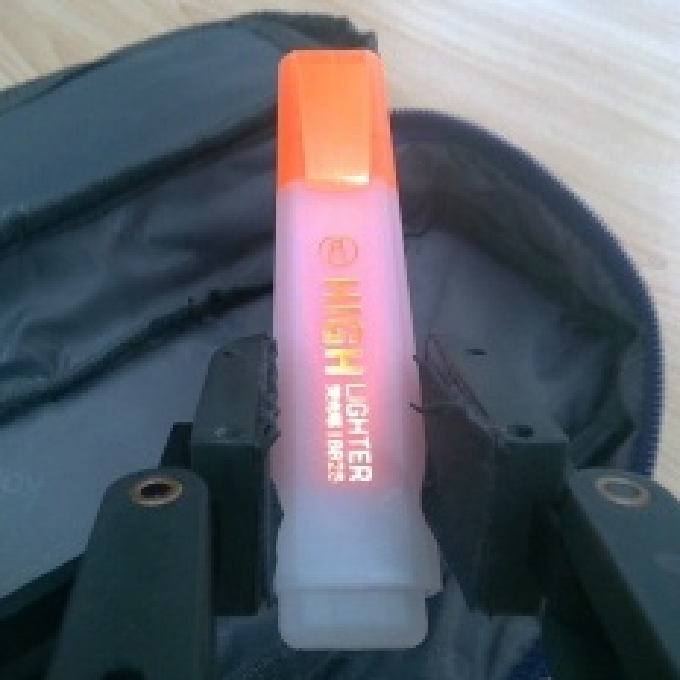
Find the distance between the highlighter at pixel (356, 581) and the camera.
Around 7.7cm.
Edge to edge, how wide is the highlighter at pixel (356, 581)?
Looks like 2.0cm.
